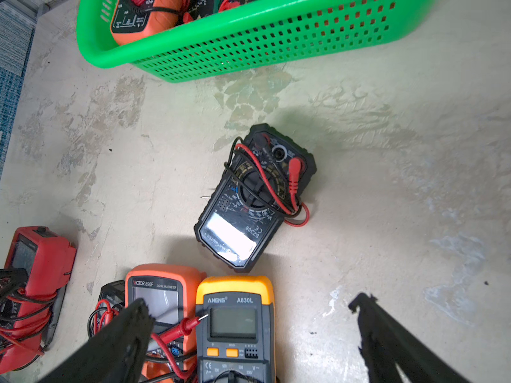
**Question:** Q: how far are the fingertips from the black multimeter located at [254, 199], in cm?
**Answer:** 10.3 centimeters

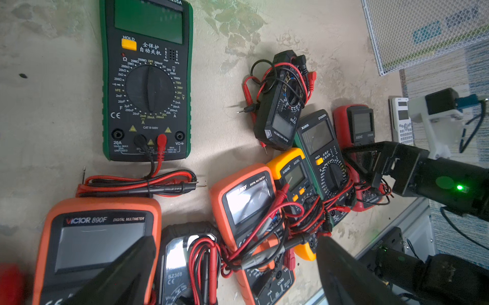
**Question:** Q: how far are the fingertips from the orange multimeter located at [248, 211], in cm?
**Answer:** 9.7 centimeters

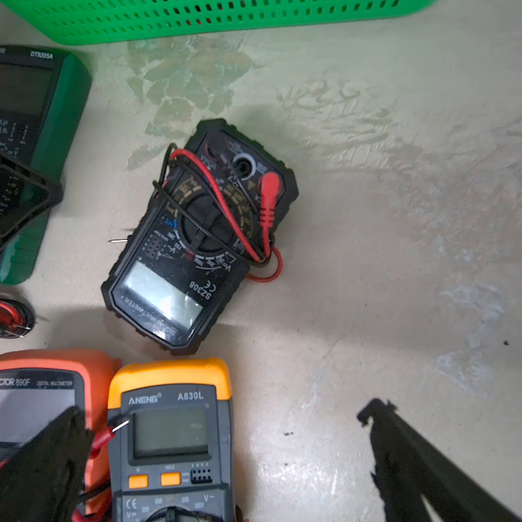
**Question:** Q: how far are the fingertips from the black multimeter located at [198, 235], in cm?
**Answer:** 9.2 centimeters

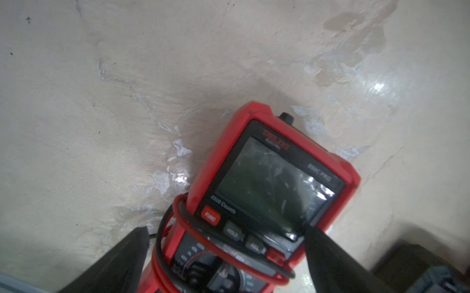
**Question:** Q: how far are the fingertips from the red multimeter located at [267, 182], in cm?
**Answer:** 3.7 centimeters

